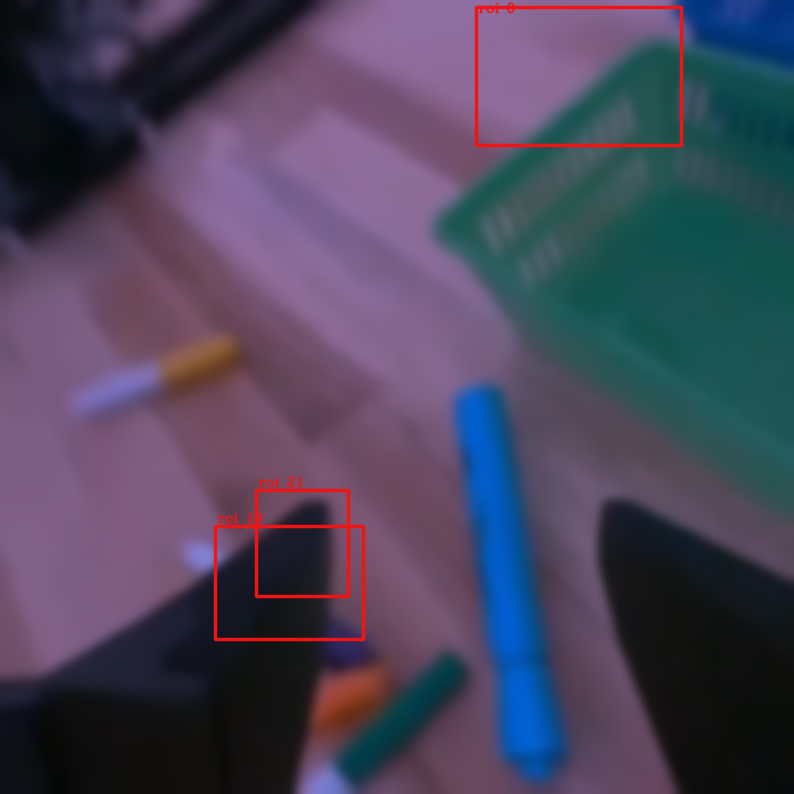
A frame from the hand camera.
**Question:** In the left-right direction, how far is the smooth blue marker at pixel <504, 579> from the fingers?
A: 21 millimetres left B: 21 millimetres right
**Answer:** B: 21 millimetres right

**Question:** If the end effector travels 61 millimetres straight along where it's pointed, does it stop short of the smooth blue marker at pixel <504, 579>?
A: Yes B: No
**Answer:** A: Yes

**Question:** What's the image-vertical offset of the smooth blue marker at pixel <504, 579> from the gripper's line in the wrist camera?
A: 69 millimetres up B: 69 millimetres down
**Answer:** B: 69 millimetres down

